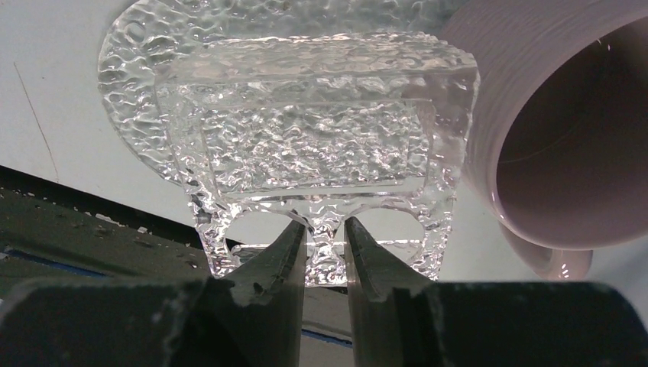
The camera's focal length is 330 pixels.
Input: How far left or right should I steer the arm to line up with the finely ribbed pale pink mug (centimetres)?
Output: Right 11.6 cm
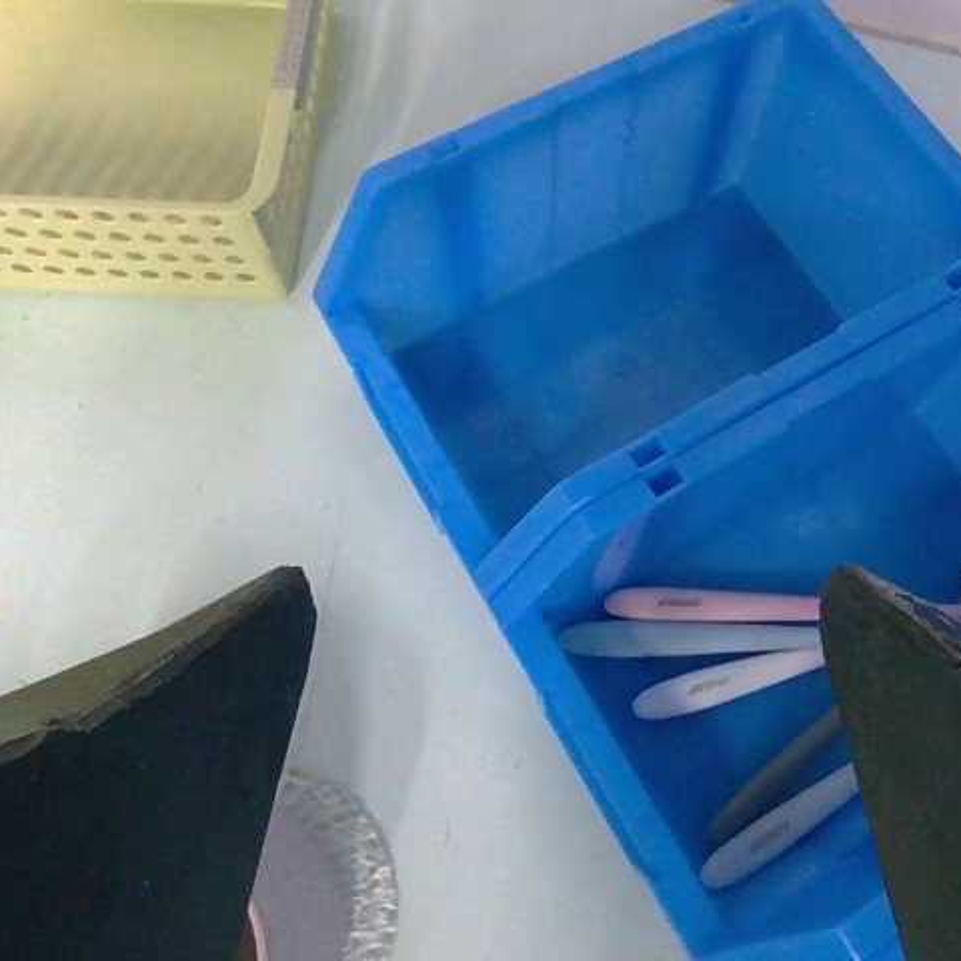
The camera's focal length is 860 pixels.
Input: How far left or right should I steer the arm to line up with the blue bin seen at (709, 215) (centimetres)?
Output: Right 7.4 cm
